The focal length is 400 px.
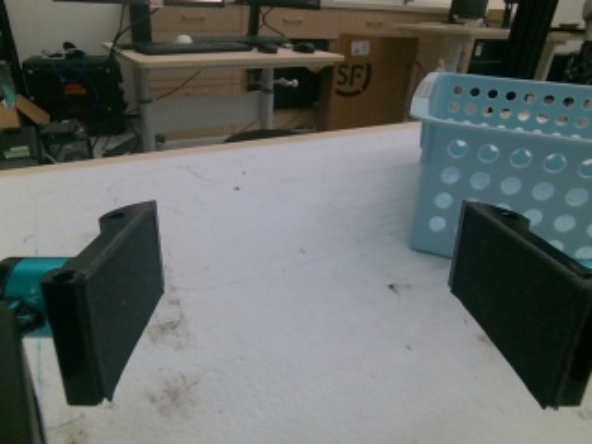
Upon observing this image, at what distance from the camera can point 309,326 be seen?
190 millimetres

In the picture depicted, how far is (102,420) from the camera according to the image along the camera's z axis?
0.139 meters

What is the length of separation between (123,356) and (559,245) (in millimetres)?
231

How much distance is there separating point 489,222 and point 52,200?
0.293 m

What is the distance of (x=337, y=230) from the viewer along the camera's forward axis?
0.900 ft

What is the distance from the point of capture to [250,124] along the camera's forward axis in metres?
2.009

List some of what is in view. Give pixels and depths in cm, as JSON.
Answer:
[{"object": "basket", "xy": [548, 139], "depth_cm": 20.4}]

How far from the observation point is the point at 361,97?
2.656 metres

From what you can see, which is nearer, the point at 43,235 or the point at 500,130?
the point at 500,130

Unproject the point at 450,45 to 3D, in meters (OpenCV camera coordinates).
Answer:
(0.883, -1.016, 2.350)

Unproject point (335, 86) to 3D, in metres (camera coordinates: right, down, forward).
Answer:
(0.249, -0.868, 2.578)

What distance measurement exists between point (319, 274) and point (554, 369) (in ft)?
0.516

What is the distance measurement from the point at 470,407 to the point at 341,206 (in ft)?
0.574

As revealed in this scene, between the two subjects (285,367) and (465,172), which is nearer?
(285,367)

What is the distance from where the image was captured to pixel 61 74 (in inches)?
89.15

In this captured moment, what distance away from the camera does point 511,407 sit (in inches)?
6.26

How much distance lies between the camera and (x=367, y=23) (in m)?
2.788

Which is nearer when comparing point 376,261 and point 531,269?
point 531,269
